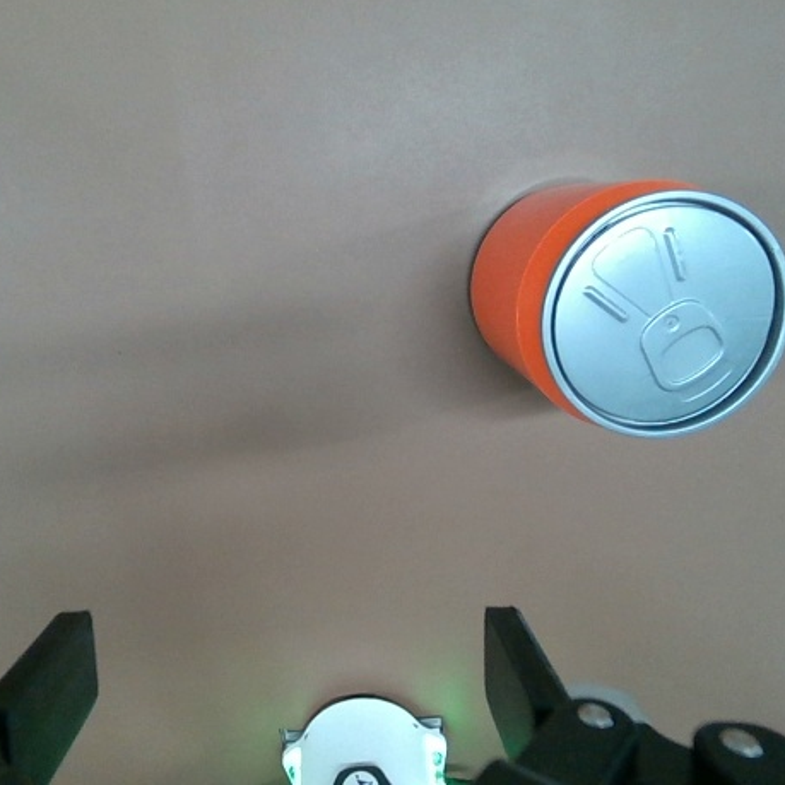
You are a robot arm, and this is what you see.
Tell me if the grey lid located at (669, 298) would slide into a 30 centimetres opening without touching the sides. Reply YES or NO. YES
